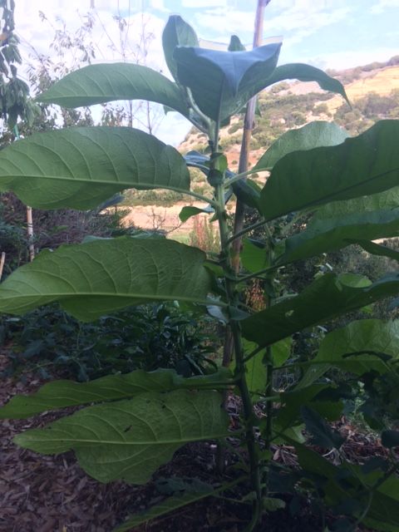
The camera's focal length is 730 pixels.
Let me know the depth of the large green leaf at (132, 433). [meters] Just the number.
1.31
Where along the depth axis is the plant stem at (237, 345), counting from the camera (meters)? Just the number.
1.38
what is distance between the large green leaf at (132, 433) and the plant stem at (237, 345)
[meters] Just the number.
0.26
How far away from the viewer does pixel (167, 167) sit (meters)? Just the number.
1.29
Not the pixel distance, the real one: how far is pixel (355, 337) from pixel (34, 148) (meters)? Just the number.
0.70
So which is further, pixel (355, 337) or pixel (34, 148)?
pixel (355, 337)
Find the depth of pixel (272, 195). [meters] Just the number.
1.25
